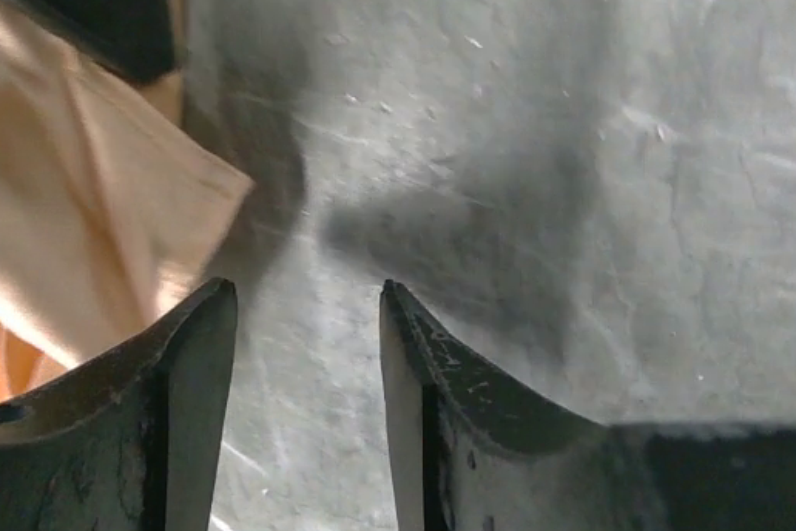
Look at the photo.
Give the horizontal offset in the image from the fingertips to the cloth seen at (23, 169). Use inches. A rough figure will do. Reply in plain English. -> Compared with the fingertips, the cloth seen at (23, 169) sits off to the side by 2 inches left.
